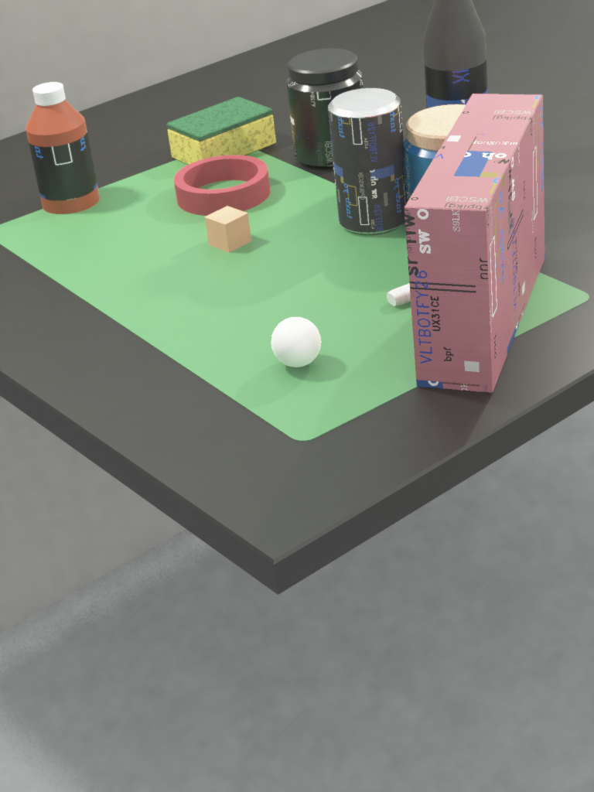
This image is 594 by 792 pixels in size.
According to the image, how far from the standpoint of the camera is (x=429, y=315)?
3.448 feet

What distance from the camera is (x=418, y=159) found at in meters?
1.27

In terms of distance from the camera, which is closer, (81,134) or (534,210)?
(534,210)

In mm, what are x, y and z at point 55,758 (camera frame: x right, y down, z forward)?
(-296, 443, 1734)

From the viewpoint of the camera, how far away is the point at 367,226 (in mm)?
1314

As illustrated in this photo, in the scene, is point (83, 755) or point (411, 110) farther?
point (83, 755)

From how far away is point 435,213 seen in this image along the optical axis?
1.00 meters

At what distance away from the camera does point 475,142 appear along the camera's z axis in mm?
1095

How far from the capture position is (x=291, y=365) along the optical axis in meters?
1.12

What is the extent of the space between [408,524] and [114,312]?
911mm

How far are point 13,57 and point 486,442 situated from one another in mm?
889

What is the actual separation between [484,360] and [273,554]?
238 millimetres

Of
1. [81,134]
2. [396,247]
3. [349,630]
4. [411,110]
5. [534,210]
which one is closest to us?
[534,210]

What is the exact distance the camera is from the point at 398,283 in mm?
1237

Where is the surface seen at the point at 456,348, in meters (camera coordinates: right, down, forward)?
(0.119, -0.036, 1.059)

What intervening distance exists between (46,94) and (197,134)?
170mm

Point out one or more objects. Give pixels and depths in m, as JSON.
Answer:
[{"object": "sponge", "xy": [222, 131], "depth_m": 1.488}]

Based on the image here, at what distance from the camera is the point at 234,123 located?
58.89 inches
